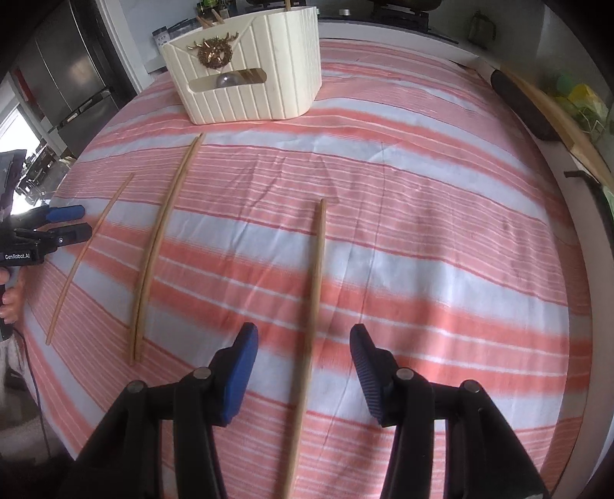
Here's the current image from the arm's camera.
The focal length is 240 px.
Distance of the point at [235, 96] from the lens?

The depth is 7.7 inches.

Distance of the point at [458, 365] from the lens?

The depth is 4.4 inches.

Distance of the point at [223, 330] from the lens?

The depth is 5.4 inches.

Distance of the point at [129, 369] from the lens?

The depth is 5.1 inches.

